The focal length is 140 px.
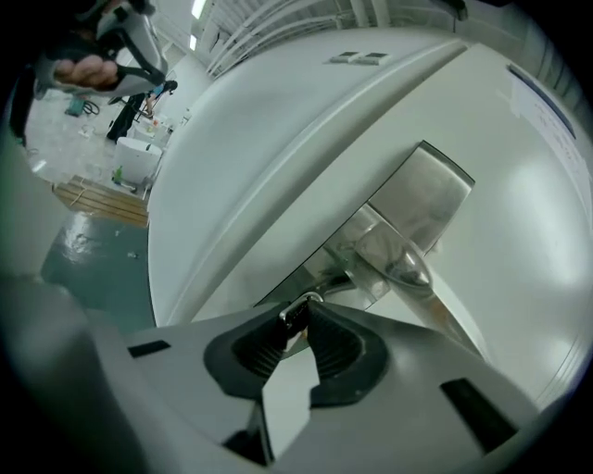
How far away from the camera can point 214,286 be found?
23.0 cm

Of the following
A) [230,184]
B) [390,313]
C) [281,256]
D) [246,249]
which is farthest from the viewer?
[230,184]

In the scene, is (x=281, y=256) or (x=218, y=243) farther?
(x=218, y=243)

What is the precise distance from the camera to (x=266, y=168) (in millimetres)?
257

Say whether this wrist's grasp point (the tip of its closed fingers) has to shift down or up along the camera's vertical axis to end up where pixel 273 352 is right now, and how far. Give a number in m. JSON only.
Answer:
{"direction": "down", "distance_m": 0.030}

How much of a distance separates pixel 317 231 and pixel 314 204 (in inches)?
1.27

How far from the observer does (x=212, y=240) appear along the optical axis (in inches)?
11.28

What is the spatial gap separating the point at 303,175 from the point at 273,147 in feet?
0.433

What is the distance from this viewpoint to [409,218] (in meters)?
0.109

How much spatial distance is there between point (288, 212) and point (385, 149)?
0.135m

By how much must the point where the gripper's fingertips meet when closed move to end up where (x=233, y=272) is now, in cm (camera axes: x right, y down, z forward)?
(-8.3, 0.1, 7.5)

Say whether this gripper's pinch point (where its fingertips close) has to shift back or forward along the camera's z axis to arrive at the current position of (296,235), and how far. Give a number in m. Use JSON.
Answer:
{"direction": "forward", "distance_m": 0.047}

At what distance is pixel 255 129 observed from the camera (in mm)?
323

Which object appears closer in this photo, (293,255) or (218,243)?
(293,255)

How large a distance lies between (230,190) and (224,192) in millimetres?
23

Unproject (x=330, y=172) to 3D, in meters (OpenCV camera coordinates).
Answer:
(0.038, -0.071, 0.153)

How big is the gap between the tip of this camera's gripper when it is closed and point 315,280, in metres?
0.040

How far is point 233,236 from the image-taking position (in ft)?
0.756

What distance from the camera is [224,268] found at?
226 millimetres

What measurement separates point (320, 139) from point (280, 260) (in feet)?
0.632

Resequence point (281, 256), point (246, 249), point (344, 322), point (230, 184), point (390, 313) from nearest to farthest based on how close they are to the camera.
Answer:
point (344, 322), point (390, 313), point (281, 256), point (246, 249), point (230, 184)

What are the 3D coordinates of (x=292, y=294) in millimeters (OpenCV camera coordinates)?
(-6, 66, 143)

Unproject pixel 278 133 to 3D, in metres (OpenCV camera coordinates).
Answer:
(-0.043, -0.222, 0.271)

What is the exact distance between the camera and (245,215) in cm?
22.9

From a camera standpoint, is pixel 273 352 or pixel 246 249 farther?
pixel 246 249

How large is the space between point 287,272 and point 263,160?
0.236m

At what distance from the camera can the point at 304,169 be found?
196 millimetres
